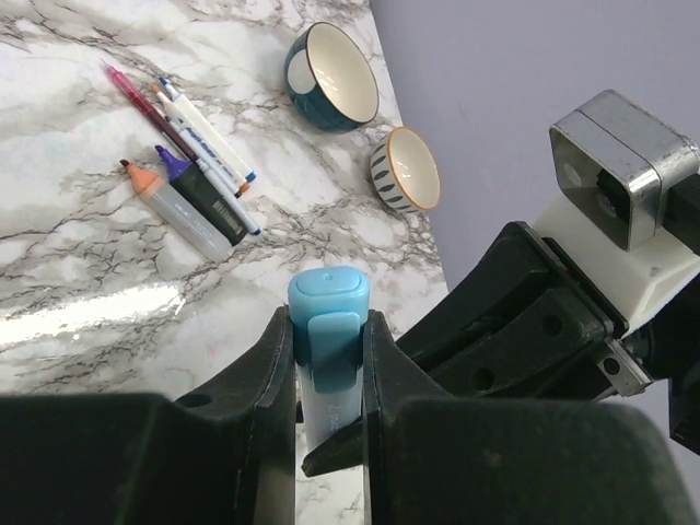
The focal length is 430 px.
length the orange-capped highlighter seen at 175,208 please Approx. 10.5cm.
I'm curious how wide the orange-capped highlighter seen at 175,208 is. Approx. 2.2cm.
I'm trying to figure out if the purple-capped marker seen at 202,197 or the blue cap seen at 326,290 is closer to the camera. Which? The blue cap.
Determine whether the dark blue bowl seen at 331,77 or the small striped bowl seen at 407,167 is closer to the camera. The dark blue bowl.
